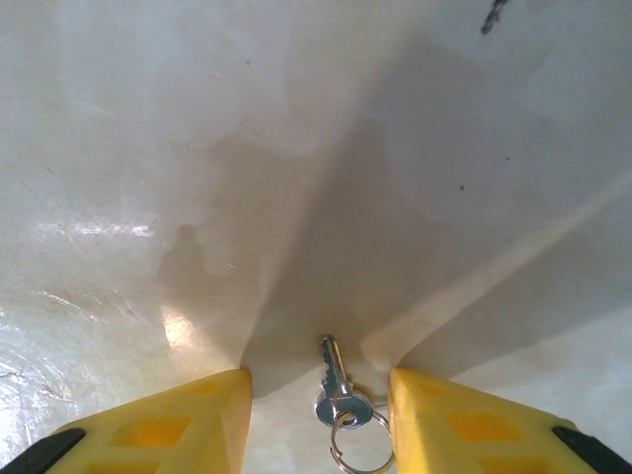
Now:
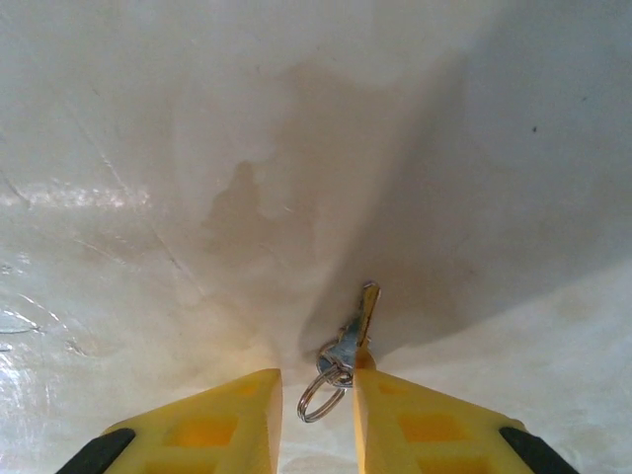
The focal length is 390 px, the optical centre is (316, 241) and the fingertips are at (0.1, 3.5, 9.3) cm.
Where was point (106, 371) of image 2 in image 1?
[79, 413]
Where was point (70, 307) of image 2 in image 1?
[42, 354]
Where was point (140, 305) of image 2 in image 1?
[106, 352]
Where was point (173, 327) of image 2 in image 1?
[138, 372]
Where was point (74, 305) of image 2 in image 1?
[46, 352]
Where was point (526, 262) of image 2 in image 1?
[477, 312]
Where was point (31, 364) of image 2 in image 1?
[11, 406]
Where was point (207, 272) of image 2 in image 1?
[165, 322]
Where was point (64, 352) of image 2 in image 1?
[40, 394]
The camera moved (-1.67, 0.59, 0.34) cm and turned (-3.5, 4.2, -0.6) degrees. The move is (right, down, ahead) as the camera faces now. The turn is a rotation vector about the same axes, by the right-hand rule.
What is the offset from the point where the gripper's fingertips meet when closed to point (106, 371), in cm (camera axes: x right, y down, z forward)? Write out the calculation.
Match in image 1: (79, 413)
Lens distortion: small
Corrected for the turn = (79, 413) rotated by (3.5, -4.2, 0.6) degrees = (43, 390)
Shift in x = 43 - 106 = -63 px
Pixels from centre = 43 - 316 = -273 px
Depth = (focal length × move right - pixels from centre × move ahead) / shift = (390 × (-1.67) - (-273) × 0.34) / (-63) = (-651.3 - (-92.82)) / (-63) = -558.48 / (-63) = 8.9 cm
Right of the camera = (x - centre x) × depth / focal length = (106 - 316) × 8.9 / 390 = -4.8 cm
Down from the camera = (y - centre y) × depth / focal length = (371 - 241) × 8.9 / 390 = 3.0 cm
From the fingertips = (right, down, depth) - fingertips = (-4.8, 3.0, 8.9) - (0.1, 3.5, 9.3) = (-4.9, -0.5, -0.4) cm
Between the fingers? maybe
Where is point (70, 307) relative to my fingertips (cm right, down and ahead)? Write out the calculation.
Match in image 1: (42, 354)
Lens distortion: small
Corrected for the turn = (42, 354) rotated by (3.5, -4.2, 0.6) degrees = (1, 331)
Shift in x = 1 - 70 = -69 px
Pixels from centre = 1 - 316 = -315 px
Depth = (focal length × move right - pixels from centre × move ahead) / shift = (390 × (-1.67) - (-315) × 0.34) / (-69) = (-651.3 - (-107.1)) / (-69) = -544.2 / (-69) = 7.9 cm
Right of the camera = (x - centre x) × depth / focal length = (70 - 316) × 7.9 / 390 = -5.0 cm
Down from the camera = (y - centre y) × depth / focal length = (307 - 241) × 7.9 / 390 = 1.3 cm
From the fingertips = (right, down, depth) - fingertips = (-5.0, 1.3, 7.9) - (0.1, 3.5, 9.3) = (-5.1, -2.2, -1.4) cm
Between the fingers? no
